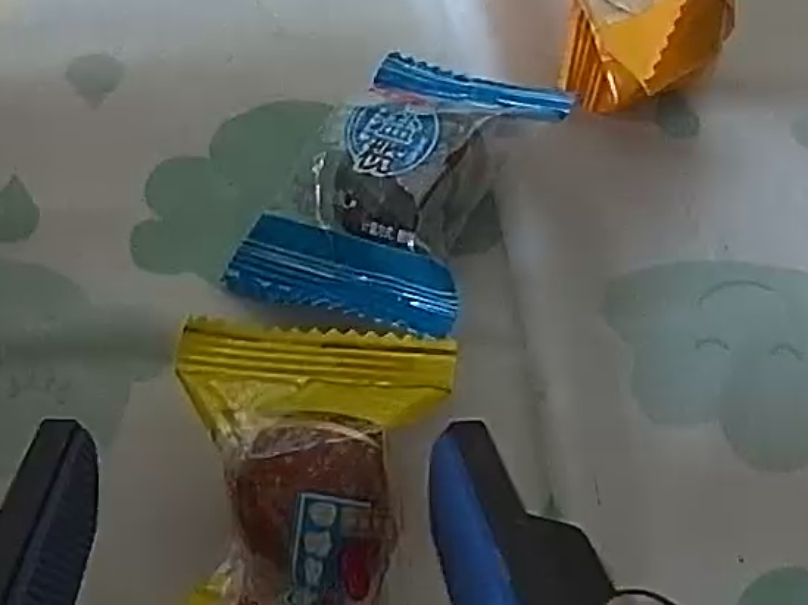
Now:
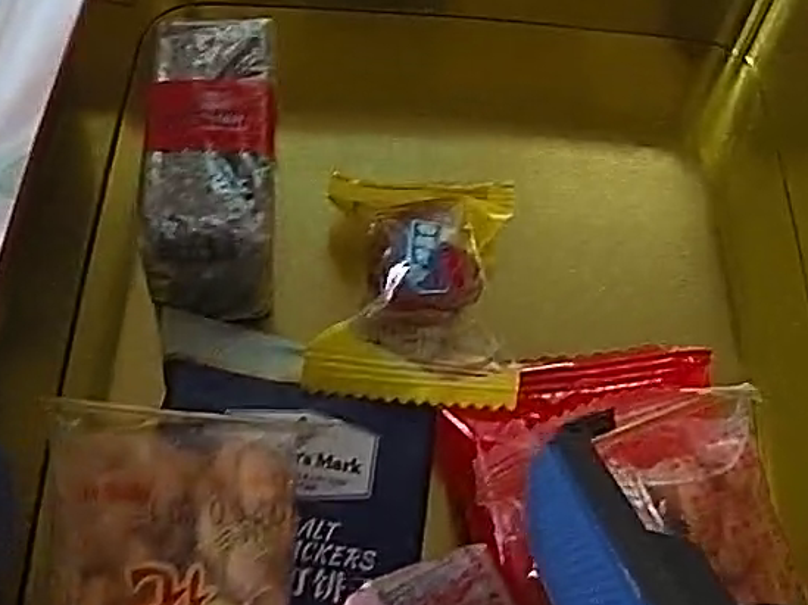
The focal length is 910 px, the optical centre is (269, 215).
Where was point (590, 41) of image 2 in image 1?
out of view
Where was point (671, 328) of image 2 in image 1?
out of view
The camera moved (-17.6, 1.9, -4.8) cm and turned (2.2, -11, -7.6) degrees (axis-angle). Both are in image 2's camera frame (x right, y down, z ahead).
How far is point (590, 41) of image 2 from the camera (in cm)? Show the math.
Same point in image 1: out of view, so can't triangulate
Depth by eye ≈ 23.9 cm
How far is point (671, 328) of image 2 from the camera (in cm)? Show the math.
Same point in image 1: out of view, so can't triangulate
Depth by eye ≈ 19.6 cm
